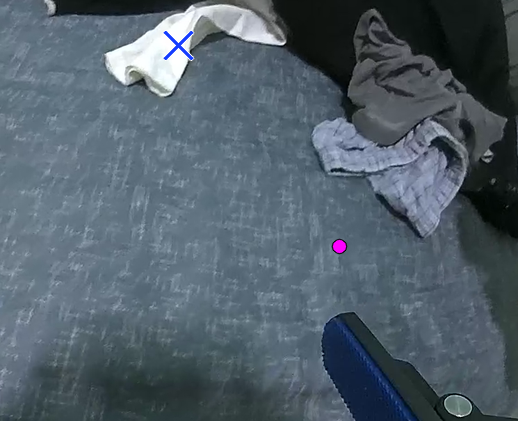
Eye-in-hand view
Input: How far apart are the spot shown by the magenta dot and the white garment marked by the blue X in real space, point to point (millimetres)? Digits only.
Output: 226
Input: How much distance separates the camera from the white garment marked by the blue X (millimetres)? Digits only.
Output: 369
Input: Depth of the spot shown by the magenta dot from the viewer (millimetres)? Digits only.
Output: 345
